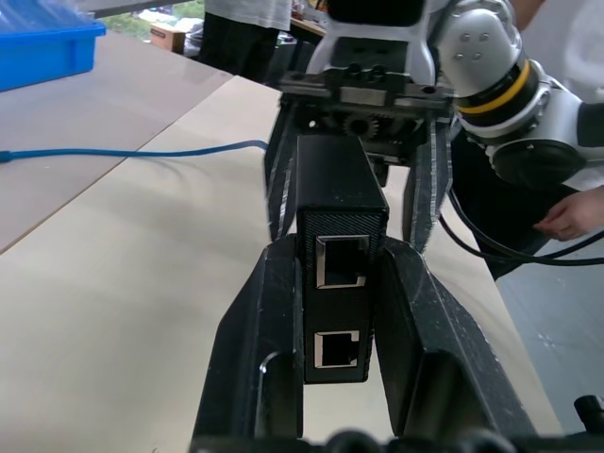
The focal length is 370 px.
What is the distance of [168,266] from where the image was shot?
273mm

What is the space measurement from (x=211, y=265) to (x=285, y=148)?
160 mm

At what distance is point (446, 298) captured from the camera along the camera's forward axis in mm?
71

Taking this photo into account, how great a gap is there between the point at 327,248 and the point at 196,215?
26.5 cm

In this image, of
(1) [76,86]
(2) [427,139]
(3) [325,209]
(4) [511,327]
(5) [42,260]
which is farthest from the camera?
(1) [76,86]

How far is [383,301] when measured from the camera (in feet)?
0.27

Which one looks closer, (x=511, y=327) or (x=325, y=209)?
(x=325, y=209)

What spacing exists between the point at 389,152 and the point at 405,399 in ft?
0.38

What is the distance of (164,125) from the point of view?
1.468 ft

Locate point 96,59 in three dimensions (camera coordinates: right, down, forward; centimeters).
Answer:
(-31.4, -25.8, 56.2)

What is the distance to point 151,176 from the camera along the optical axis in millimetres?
356

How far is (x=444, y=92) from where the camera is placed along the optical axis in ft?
0.47

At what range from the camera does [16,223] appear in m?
0.26

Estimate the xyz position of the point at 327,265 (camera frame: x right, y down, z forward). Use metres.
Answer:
(0.006, 0.009, 0.085)

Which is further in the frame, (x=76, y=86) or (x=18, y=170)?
(x=76, y=86)

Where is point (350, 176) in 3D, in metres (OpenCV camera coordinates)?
(0.012, -0.013, 0.096)

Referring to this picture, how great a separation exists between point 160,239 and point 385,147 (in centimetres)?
20.3

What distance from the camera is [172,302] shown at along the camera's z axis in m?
0.25

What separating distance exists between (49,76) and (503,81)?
506mm

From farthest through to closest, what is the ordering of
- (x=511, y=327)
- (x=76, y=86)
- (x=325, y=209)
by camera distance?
(x=76, y=86) → (x=511, y=327) → (x=325, y=209)

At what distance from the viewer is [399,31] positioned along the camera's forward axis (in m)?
0.16

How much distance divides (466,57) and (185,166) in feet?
0.90

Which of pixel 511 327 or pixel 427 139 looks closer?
pixel 427 139
